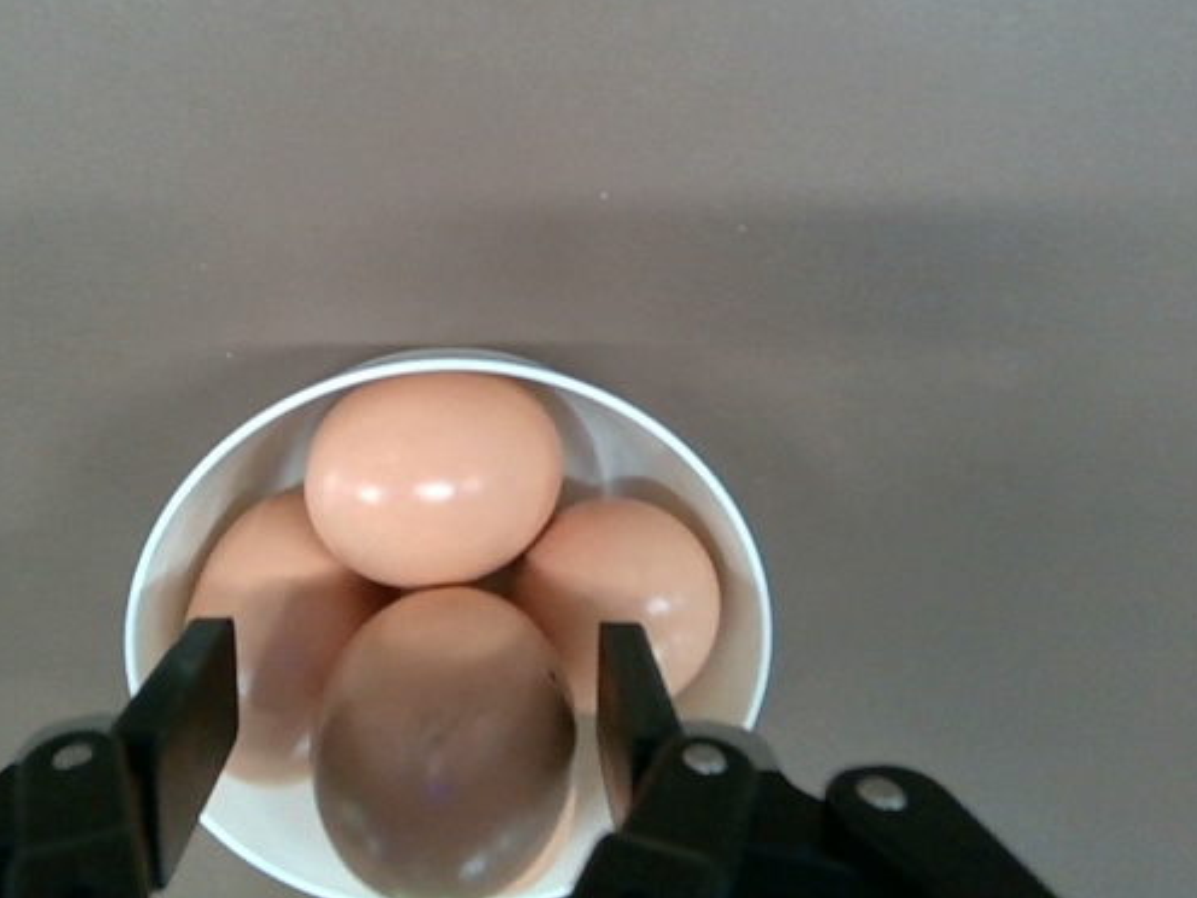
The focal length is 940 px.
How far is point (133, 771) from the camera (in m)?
0.117
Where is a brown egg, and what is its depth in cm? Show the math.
Position in the image: (442, 754)
Opposite edges: (317, 743), (573, 743)
Apparent size = 573 - 317 = 256 px
Real size ≈ 4.0 cm
Depth = focal length × real size / apparent size = 940 × 4.0 / 256 = 14.7 cm
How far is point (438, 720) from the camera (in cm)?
13.8
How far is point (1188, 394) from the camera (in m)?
0.214
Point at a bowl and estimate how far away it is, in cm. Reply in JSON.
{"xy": [619, 452], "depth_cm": 18.7}
